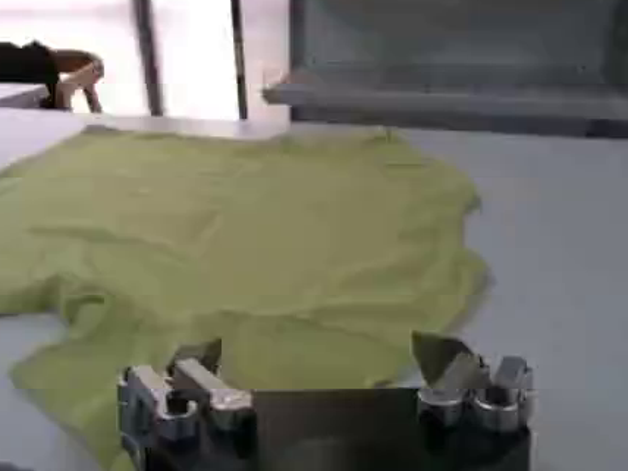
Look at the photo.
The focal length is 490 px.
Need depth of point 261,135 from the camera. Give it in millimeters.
approx. 675 millimeters
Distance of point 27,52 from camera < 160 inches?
yes
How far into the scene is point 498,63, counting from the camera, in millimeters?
approx. 1456 millimeters
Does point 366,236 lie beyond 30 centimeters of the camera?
yes
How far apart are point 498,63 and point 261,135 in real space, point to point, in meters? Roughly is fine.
approx. 1.06 meters
